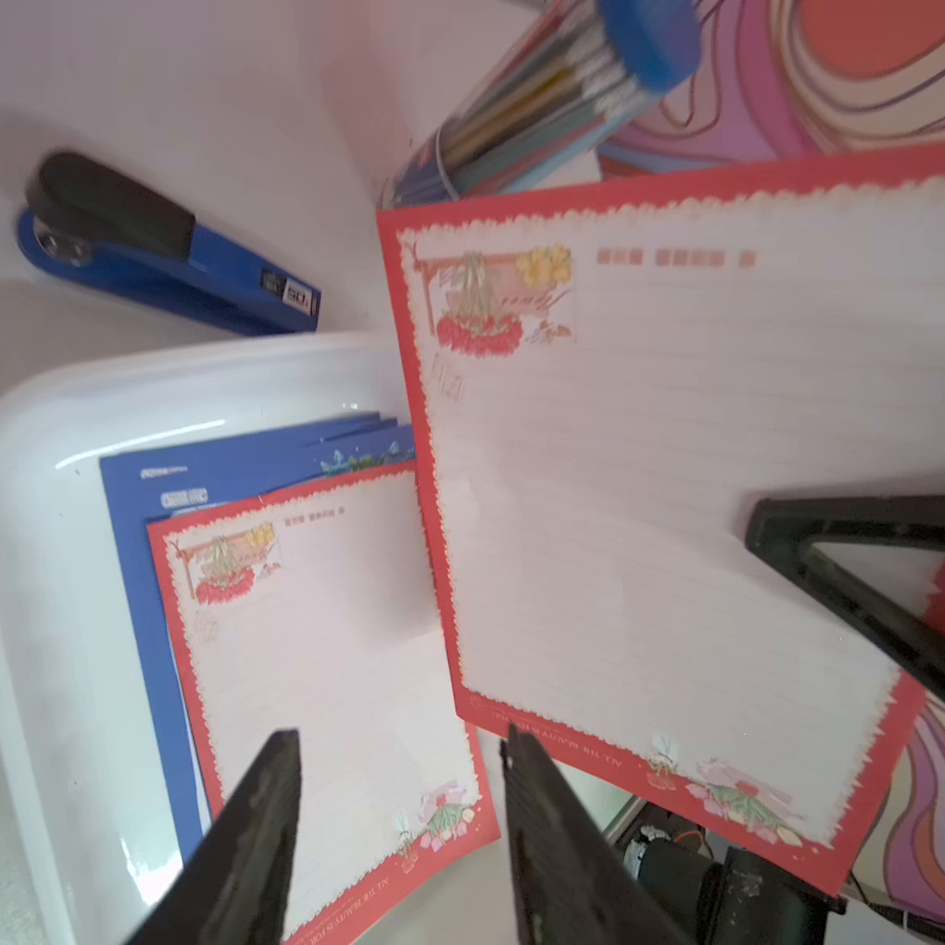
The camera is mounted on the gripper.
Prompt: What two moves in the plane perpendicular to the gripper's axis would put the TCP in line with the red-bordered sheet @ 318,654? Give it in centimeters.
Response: left: 4.8 cm, down: 15.2 cm

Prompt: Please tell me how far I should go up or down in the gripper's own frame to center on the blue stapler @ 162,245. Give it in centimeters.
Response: up: 6.2 cm

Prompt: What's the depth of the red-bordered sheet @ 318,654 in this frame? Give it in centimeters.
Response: 32.0 cm

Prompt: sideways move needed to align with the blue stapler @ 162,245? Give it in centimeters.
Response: left: 11.3 cm

